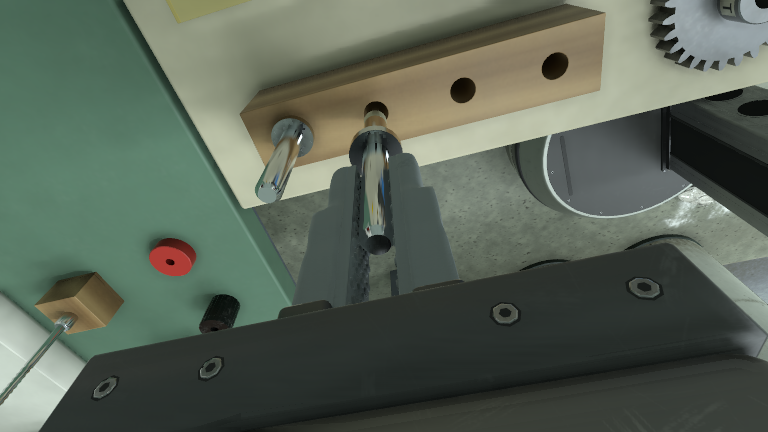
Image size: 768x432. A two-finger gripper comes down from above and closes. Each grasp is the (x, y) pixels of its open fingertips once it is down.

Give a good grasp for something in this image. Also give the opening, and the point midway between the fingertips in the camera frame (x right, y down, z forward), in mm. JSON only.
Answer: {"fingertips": [[143, 238], [206, 269]], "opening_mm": 56, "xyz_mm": [-180, 33, 322]}

